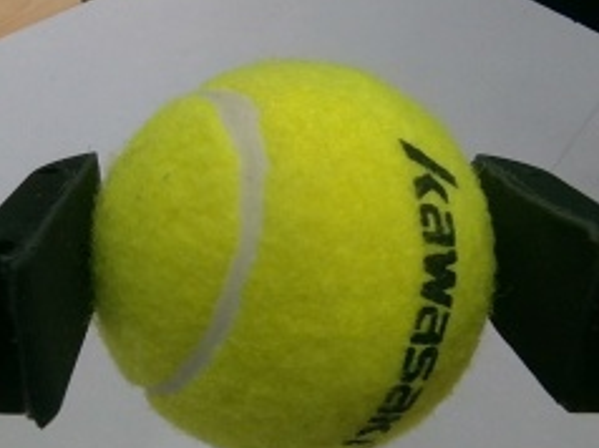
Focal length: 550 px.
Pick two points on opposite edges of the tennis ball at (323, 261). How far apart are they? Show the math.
True span ≈ 6.6 cm
Endpoints: (94, 261), (492, 261)
Span in the image = 492 - 94 = 398 px
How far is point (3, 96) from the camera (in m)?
0.30
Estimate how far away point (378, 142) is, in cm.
8.1
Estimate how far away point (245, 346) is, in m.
0.08
